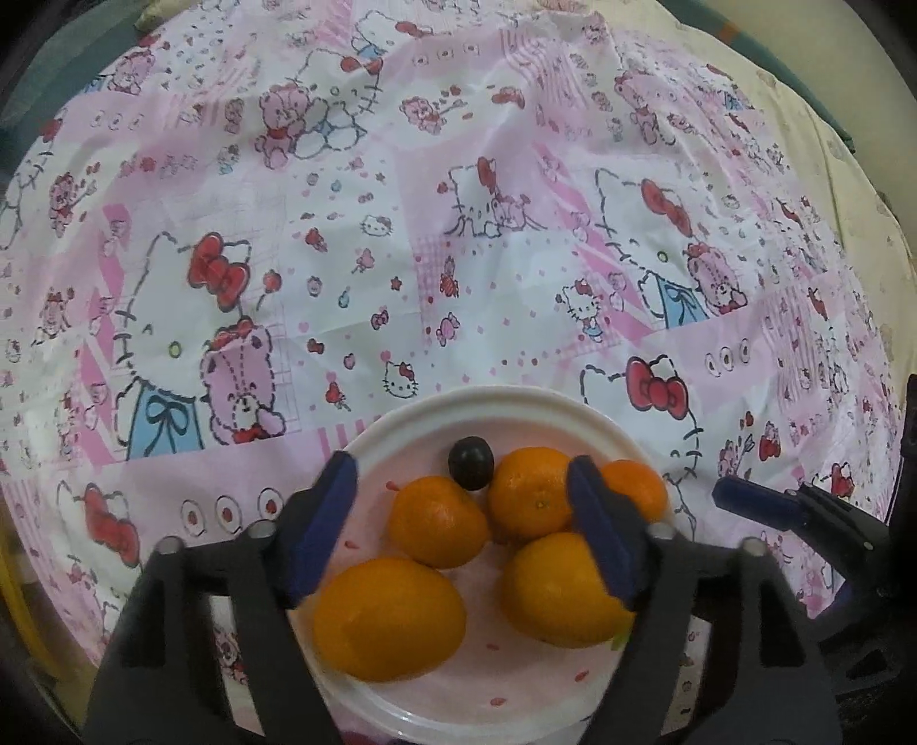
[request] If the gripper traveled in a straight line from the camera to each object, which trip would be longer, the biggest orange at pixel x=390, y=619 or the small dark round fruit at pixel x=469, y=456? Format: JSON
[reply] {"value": "the small dark round fruit"}
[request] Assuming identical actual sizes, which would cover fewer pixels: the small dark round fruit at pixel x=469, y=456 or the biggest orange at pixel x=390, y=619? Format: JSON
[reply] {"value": "the small dark round fruit"}
